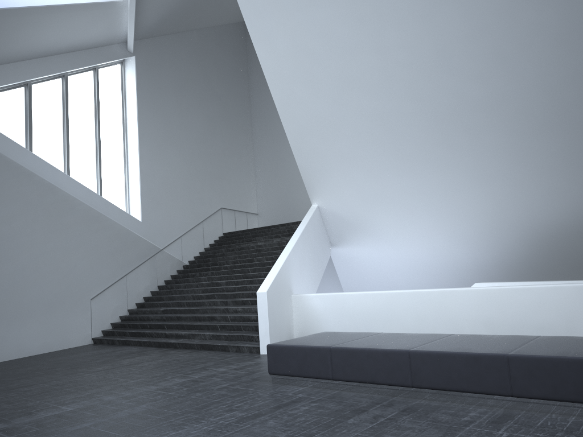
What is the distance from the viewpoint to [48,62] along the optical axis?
14.2 metres

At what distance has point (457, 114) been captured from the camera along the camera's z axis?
10378mm

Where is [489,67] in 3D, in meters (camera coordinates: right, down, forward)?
(3.60, -2.75, 9.18)

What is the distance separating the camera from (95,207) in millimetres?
15252

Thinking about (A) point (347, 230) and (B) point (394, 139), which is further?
(A) point (347, 230)

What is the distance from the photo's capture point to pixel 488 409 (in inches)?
210

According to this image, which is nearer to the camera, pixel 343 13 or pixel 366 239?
pixel 343 13

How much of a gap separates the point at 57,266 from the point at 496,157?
37.5ft

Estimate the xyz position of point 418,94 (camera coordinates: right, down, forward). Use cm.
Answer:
(264, -259, 1049)

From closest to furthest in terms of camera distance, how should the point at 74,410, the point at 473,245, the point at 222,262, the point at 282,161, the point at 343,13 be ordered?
the point at 74,410 < the point at 343,13 < the point at 473,245 < the point at 222,262 < the point at 282,161

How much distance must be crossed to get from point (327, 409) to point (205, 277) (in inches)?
437

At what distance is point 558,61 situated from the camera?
8.43m

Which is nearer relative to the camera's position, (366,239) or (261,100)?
(366,239)

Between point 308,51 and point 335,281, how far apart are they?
12.6m

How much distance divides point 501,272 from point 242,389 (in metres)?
9.34

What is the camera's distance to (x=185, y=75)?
20.5 m

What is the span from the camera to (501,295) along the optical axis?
9.02 m

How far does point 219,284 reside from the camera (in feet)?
50.7

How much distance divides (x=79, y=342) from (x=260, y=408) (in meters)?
9.89

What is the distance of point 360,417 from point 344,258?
41.6ft

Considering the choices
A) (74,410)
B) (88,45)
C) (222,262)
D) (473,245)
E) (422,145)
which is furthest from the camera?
(222,262)

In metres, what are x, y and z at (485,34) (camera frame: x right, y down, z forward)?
(3.36, -3.17, 8.73)

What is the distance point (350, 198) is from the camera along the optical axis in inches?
584
